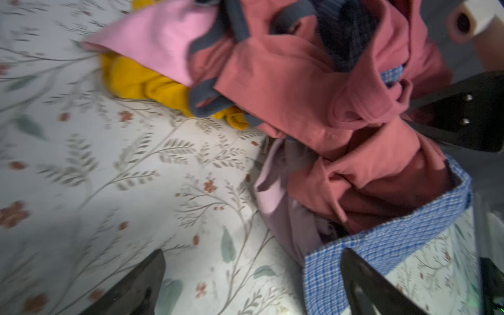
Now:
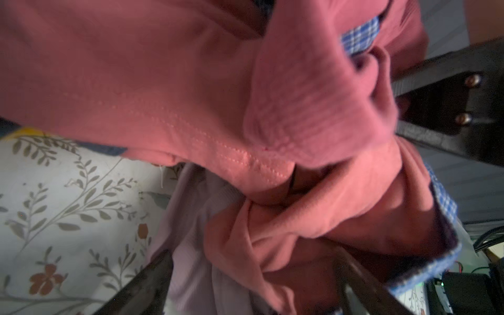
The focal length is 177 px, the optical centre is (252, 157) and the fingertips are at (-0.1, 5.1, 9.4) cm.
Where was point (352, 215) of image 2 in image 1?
[386, 172]
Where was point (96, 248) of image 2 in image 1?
[228, 179]
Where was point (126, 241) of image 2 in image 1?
[240, 180]
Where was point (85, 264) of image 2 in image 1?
[223, 185]
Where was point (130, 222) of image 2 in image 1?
[242, 171]
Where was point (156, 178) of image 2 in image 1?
[254, 152]
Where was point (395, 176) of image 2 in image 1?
[416, 150]
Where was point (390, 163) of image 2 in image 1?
[411, 141]
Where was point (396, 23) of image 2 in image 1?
[419, 66]
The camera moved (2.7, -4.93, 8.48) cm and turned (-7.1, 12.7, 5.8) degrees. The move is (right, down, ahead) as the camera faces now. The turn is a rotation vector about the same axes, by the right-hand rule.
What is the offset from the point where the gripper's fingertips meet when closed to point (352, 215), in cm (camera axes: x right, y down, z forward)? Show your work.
In image 1: (386, 172)
Lens distortion: small
Without the rotation = (386, 172) rotated by (7.1, -12.7, -5.8) degrees = (332, 139)
Disparity in y = 139 - 215 = -76 px
Pixels from centre = 139 - 157 = -18 px
Depth = (focal length * move down - pixels from centre * move ahead) / disparity = (177 * (-4.93) - (-18) * 8.48) / (-76) = (-872.61 - (-152.64)) / (-76) = -719.97 / (-76) = 9.5 cm
Right of the camera: about 5.4 cm
Down from the camera: about 2.9 cm
From the fingertips = (right, down, depth) - fingertips = (5.4, 2.9, 9.5) - (-0.1, 5.1, 9.4) = (5.5, -2.2, 0.1) cm
Between the fingers? no
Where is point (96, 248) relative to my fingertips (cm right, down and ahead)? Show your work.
In image 1: (228, 179)
Lens distortion: small
Without the rotation = (228, 179) rotated by (7.1, -12.7, -5.8) degrees = (188, 162)
Disparity in x = 188 - 96 = 92 px
Pixels from centre = 188 - 252 = -64 px
Depth = (focal length * move right - pixels from centre * move ahead) / disparity = (177 * 2.7 - (-64) * 8.48) / 92 = (477.9 - (-542.72)) / 92 = 1020.62 / 92 = 11.1 cm
Right of the camera: about -9.8 cm
Down from the camera: about 5.3 cm
From the fingertips = (right, down, depth) - fingertips = (-9.8, 5.3, 11.1) - (-0.1, 5.1, 9.4) = (-9.7, 0.2, 1.7) cm
Between the fingers? no
